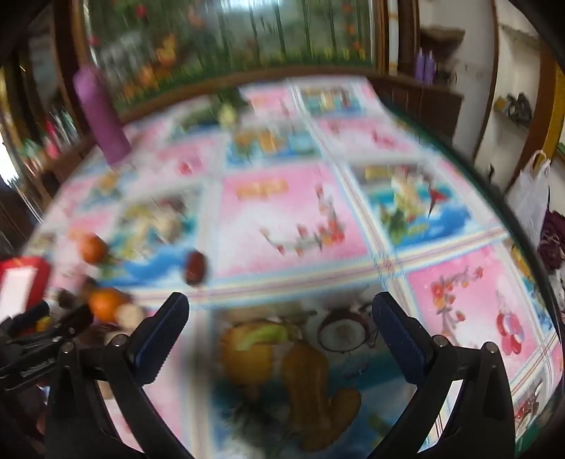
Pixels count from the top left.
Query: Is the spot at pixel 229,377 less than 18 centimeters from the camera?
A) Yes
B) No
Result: A)
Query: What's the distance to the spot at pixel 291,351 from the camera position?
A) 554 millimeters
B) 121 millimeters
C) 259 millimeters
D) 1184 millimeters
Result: B)
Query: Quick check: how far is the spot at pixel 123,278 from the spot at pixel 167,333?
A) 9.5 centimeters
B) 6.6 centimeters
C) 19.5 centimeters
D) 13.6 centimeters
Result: D)
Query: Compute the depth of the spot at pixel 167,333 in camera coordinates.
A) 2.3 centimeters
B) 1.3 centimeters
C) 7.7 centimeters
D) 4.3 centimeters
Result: C)
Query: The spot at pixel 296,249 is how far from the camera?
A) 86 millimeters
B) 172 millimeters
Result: B)
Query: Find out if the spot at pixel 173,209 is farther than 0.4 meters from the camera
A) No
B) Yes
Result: A)
